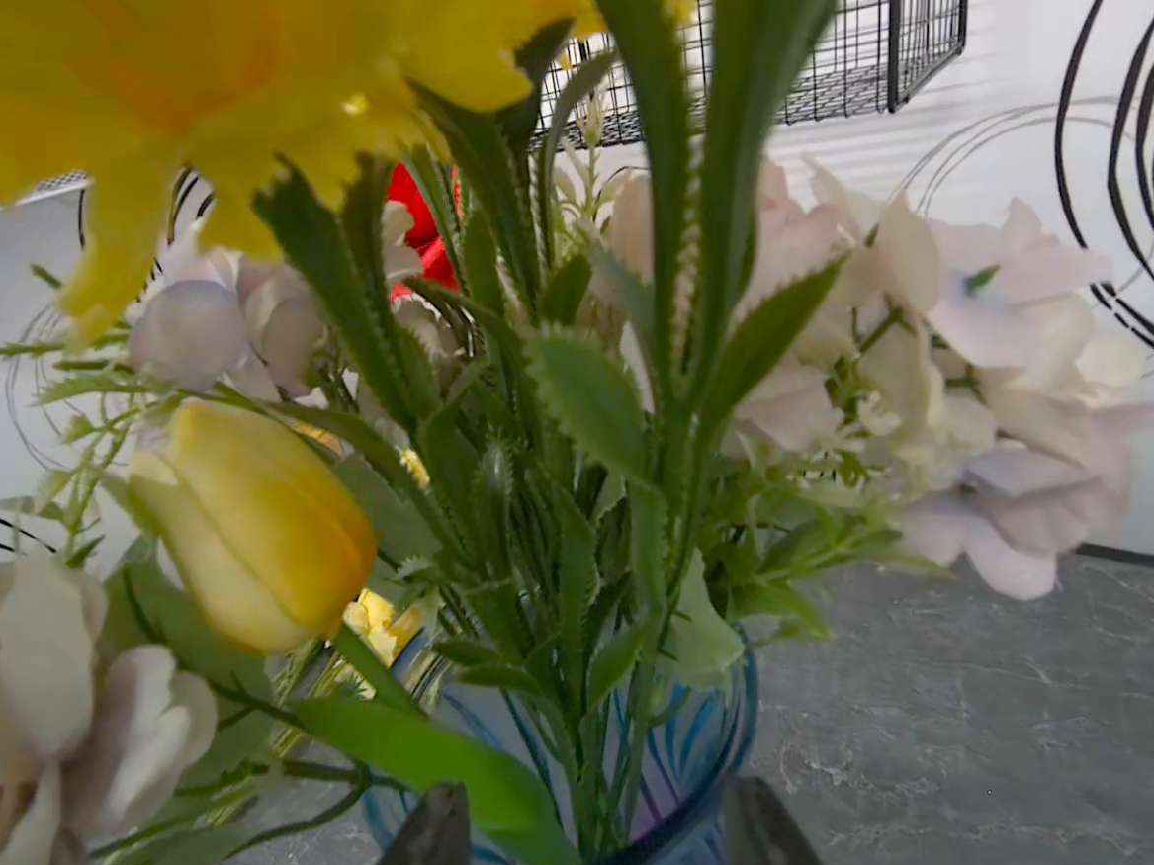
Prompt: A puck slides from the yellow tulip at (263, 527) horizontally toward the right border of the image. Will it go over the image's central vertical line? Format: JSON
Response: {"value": "yes"}

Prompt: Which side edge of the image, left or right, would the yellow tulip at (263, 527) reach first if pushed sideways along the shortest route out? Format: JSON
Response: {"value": "left"}

